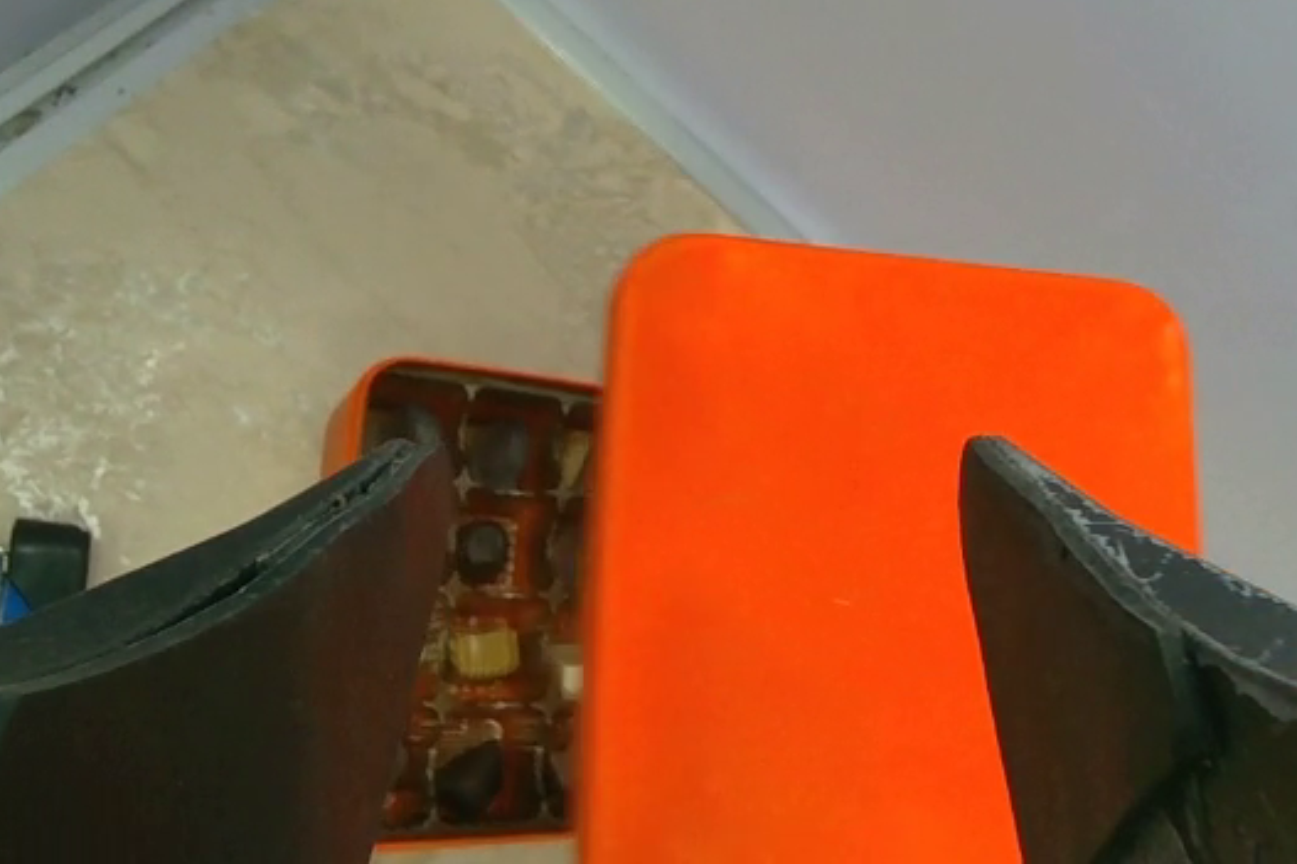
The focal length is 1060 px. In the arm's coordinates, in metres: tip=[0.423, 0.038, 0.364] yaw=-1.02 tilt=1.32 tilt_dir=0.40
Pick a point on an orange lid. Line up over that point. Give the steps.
Orange lid: at (788, 729)
Going straight down, the gripper lands at: (286, 669)
Offset right in the picture ≈ 0.085 m
Offset up in the picture ≈ -0.028 m
Picture right, in the arm's axes = (cos(yaw), sin(yaw)) = (cos(-1.02), sin(-1.02)) = (0.523, -0.852)
Picture up, in the arm's axes = (-sin(yaw), cos(yaw)) = (0.852, 0.523)
Move = offset right × picture right + offset up × picture up = 0.085 × (0.523, -0.852) + (-0.028) × (0.852, 0.523) = (0.021, -0.087) m
New position = tip + move = (0.423, 0.038) + (0.021, -0.087) = (0.444, -0.049) m
Length of the move = √(0.021² + (-0.087)²) = 0.089 m
Lined up already (within 0.02 m)? 0.089 ≥ 0.02, so no
